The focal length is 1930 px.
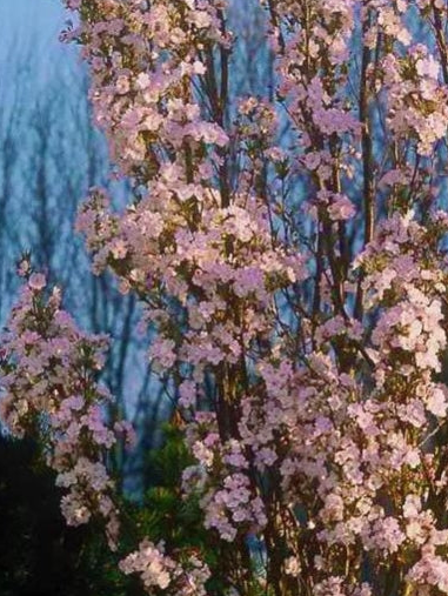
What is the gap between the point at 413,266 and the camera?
580 centimetres

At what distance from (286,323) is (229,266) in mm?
364

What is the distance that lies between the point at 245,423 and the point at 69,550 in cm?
114

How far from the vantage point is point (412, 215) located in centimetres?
599

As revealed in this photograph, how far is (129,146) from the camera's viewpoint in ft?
19.6

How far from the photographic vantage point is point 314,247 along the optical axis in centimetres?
627

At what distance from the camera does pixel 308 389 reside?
5.79 m

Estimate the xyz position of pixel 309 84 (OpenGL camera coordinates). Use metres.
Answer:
(0.27, 0.68, -6.12)

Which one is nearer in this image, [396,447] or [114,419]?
[396,447]

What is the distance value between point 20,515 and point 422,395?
1665 millimetres

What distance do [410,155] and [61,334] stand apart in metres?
1.31

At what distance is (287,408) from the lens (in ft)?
19.1

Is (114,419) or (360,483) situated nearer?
(360,483)

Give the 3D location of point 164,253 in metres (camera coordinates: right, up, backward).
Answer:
(-0.18, 0.14, -5.86)

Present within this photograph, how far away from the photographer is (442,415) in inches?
228

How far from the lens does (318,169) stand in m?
6.17

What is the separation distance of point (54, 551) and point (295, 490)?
1.12 m

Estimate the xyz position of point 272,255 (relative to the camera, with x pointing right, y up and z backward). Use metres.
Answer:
(0.15, 0.13, -5.87)

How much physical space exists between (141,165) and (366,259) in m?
0.78
